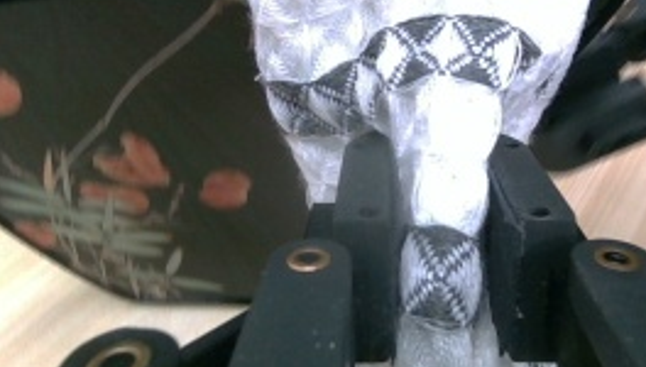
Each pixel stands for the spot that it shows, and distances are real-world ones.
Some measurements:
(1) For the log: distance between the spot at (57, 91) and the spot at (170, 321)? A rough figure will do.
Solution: 12cm.
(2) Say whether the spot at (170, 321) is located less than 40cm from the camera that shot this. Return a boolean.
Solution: True
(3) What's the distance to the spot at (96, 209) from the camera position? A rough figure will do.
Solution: 19cm.
